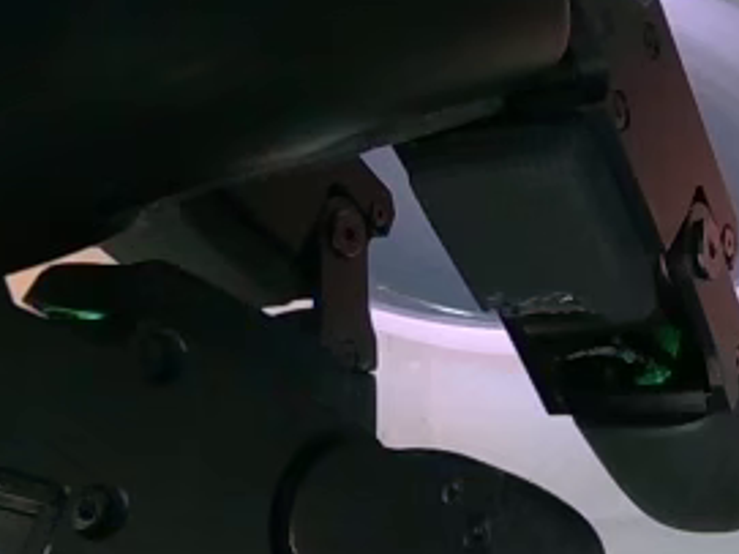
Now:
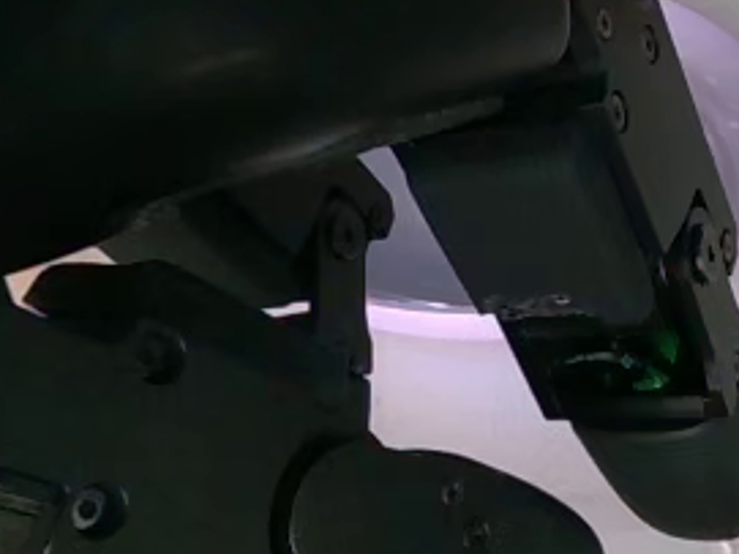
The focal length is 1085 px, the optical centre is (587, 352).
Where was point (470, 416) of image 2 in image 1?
[509, 431]
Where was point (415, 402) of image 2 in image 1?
[465, 420]
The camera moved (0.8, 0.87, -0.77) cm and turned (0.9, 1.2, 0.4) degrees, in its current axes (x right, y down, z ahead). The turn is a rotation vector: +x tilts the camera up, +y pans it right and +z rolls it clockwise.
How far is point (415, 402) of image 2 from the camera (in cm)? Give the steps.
Match in image 1: (465, 420)
Lens distortion: small
Corrected for the turn = (465, 420) rotated by (-0.9, -1.2, -0.4) degrees = (442, 438)
Parallax in y = 438 - 402 = 36 px
Pixels from centre = 438 - 352 = 86 px
Depth = (focal length * move down - pixels from centre * move ahead) / parallax = (1085 * 0.87 - 86 * (-0.77)) / 36 = (943.95 - (-66.22)) / 36 = 1010.17 / 36 = 28.1 cm
